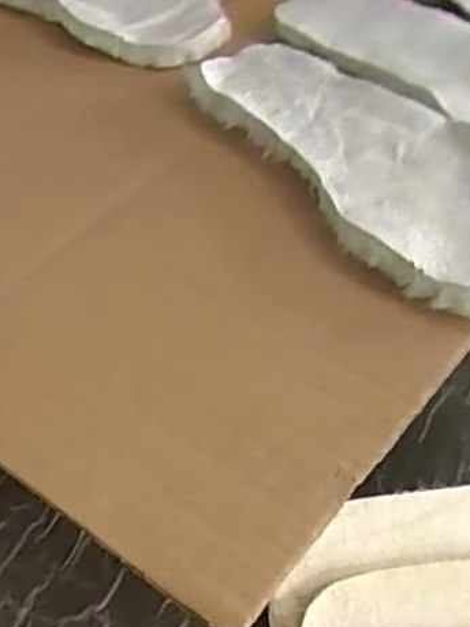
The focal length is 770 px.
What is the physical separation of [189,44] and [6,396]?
0.984ft

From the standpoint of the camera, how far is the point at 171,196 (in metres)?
0.449

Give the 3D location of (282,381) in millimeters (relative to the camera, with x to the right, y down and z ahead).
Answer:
(21, 31, 344)

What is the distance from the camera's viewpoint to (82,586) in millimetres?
385

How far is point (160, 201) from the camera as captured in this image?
0.446 meters

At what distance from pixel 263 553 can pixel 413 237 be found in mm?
170

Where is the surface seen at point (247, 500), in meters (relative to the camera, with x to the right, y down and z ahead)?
(0.005, 0.076, 0.306)

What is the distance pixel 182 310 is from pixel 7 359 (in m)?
0.089

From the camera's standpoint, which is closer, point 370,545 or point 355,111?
point 370,545

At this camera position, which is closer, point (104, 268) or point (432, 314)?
point (432, 314)

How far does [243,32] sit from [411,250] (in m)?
0.289

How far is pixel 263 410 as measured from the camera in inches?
13.15

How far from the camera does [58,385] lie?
1.195ft

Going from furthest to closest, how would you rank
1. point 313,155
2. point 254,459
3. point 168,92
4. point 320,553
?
point 168,92 → point 313,155 → point 320,553 → point 254,459

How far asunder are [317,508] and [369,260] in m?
0.136

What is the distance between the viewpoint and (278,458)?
0.317 metres

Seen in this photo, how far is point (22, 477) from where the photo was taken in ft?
1.079

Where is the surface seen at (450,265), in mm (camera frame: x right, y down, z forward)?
(100, -22, 360)

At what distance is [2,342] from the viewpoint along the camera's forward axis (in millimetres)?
386

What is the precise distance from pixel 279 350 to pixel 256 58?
0.780 feet

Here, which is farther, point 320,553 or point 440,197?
point 440,197

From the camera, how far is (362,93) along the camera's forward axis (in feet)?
1.516

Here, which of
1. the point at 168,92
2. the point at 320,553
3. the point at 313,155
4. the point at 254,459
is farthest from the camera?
the point at 168,92
